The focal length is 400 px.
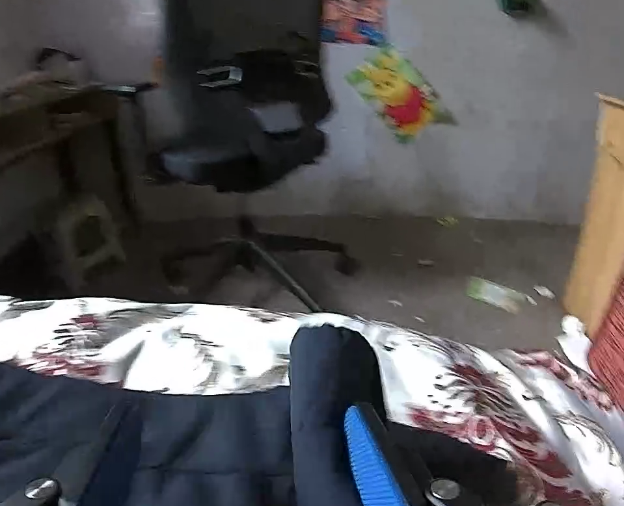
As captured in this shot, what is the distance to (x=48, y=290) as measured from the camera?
1322 mm

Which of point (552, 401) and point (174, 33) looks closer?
point (552, 401)

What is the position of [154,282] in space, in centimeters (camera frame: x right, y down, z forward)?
(-56.7, 9.9, 136.8)

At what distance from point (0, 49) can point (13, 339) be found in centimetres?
161.5

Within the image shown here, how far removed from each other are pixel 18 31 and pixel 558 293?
8.168 feet

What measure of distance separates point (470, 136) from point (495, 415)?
1.689 m

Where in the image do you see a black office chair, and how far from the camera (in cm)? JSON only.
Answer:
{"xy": [242, 84], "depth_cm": 84.3}

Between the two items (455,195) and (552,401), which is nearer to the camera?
(552,401)

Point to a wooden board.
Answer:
(611, 208)

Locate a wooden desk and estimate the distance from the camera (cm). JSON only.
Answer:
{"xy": [26, 136], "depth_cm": 98.4}

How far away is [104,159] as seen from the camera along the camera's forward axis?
1.714 meters

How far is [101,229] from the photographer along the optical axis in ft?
4.749

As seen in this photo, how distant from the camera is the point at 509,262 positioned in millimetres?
1472

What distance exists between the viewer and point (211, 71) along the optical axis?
2.608ft

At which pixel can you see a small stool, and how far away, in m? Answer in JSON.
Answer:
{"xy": [91, 241], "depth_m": 1.403}

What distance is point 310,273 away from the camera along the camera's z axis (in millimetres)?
1379

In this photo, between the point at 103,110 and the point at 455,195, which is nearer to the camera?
the point at 103,110

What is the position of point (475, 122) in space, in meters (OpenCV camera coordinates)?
(0.759, -0.606, 1.656)

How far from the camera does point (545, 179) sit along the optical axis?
173.7 cm

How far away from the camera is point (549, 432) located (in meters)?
0.230

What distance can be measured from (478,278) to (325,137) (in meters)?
0.753
